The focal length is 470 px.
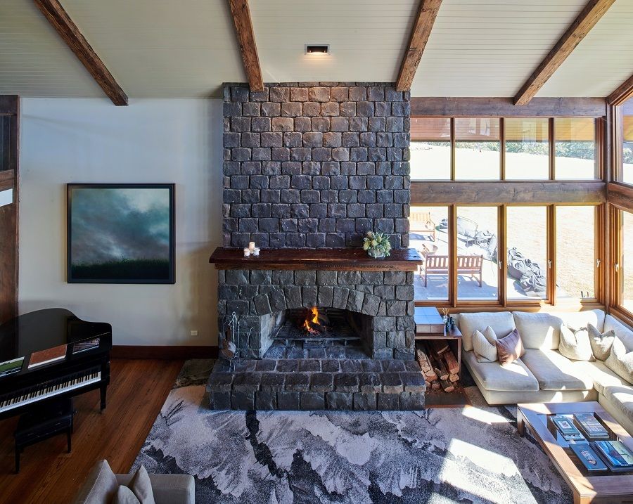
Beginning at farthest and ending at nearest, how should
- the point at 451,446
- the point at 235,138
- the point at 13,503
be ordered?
1. the point at 235,138
2. the point at 451,446
3. the point at 13,503

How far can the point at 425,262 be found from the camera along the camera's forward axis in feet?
22.9

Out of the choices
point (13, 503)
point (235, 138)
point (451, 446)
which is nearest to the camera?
point (13, 503)

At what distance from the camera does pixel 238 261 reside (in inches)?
225

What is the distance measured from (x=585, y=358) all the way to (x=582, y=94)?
3.60m

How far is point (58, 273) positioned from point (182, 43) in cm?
368

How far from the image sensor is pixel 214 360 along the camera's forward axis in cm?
673

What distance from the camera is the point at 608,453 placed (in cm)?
428

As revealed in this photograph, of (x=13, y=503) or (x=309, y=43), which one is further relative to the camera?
(x=309, y=43)

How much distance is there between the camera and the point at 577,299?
7.01 m

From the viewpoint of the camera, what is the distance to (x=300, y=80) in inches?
233

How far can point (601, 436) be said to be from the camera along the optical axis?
14.9ft

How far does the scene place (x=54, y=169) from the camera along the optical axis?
6.54 m

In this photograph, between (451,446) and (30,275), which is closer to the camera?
(451,446)

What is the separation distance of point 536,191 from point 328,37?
12.2 feet

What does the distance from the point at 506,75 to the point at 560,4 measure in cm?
124

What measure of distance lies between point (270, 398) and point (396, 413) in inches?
58.6

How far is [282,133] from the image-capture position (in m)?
6.02

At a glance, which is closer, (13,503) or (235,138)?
(13,503)

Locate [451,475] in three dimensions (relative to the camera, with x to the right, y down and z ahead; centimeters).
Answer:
(128, 212, 443)

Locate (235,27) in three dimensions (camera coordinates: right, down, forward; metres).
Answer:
(-0.87, -2.41, 5.01)

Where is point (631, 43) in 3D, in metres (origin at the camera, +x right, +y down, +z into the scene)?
(3.74, -2.47, 5.54)

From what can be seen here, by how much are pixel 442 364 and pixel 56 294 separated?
5.52 m
